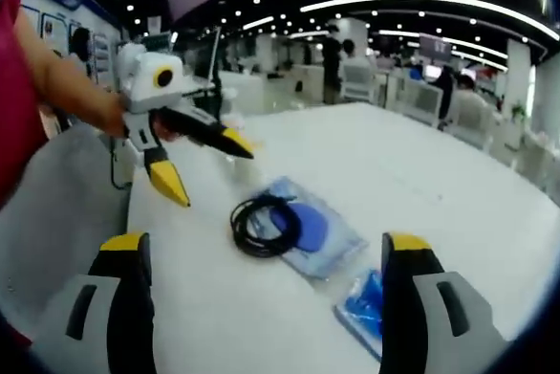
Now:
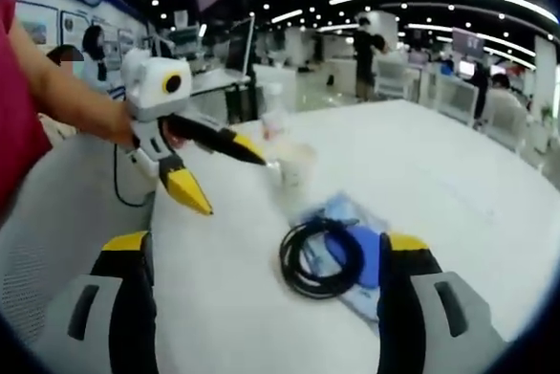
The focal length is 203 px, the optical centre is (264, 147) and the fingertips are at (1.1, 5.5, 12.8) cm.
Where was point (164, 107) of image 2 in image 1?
[156, 100]
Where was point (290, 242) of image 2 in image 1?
[240, 215]
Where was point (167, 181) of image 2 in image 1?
[150, 171]
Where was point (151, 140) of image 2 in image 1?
[140, 131]
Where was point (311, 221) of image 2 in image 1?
[257, 198]
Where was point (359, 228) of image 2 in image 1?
[300, 204]
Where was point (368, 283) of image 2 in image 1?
[306, 247]
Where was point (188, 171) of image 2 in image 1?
[170, 163]
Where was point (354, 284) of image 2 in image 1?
[293, 247]
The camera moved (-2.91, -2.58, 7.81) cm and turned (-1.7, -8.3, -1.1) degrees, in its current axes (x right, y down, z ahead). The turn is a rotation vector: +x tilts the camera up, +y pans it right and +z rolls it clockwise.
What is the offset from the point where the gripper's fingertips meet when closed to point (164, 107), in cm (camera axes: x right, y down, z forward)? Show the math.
In image 1: (156, 100)
Lens distortion: too large to triangulate
Estimated depth ~ 21.5 cm
Right of the camera ~ -11.6 cm
Down from the camera ~ -4.7 cm
From the fingertips = (right, down, depth) - fingertips = (-11.6, -4.7, 21.5) - (1.1, 5.5, 12.8) = (-12.7, -10.2, 8.7) cm
Would closing now pinch that exact spot? no
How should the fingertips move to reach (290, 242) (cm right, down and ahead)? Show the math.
In image 1: (240, 215)
Lens distortion: too large to triangulate
Estimated depth ~ 24.8 cm
Right of the camera ~ 3.5 cm
Down from the camera ~ 12.6 cm
From the fingertips = (right, down, depth) - fingertips = (3.5, 12.6, 24.8) - (1.1, 5.5, 12.8) = (2.4, 7.1, 12.0) cm
Would closing now pinch that exact spot? no
